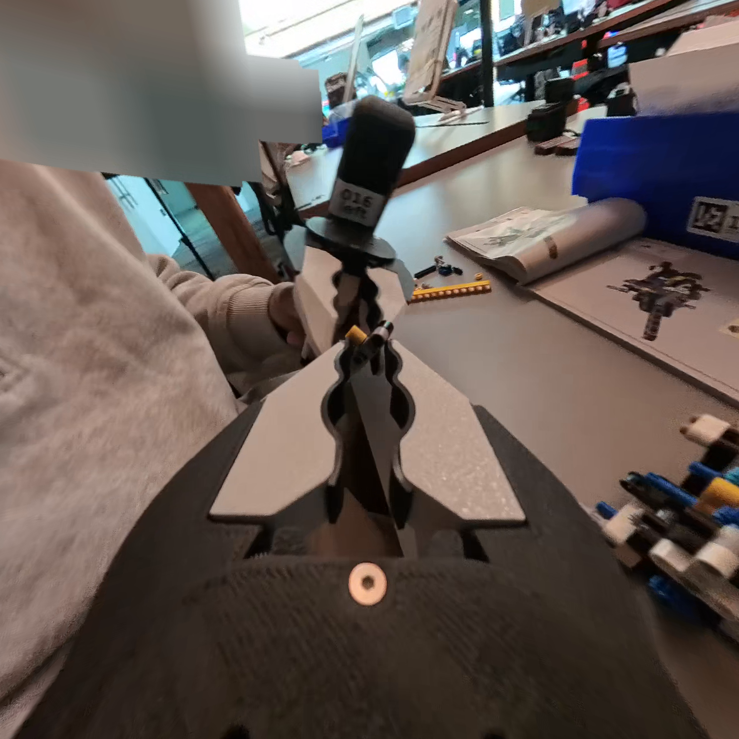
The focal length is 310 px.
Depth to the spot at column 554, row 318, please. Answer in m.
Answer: I'd say 0.268 m.
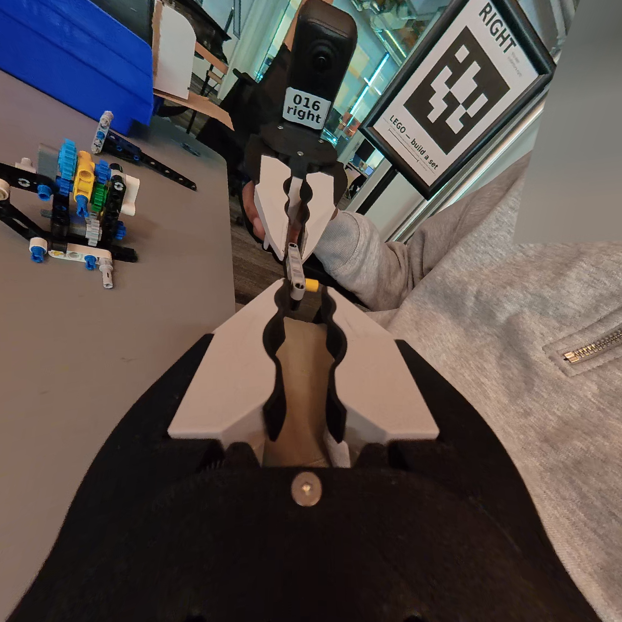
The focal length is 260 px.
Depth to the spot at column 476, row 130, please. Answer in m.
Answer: I'd say 0.583 m.
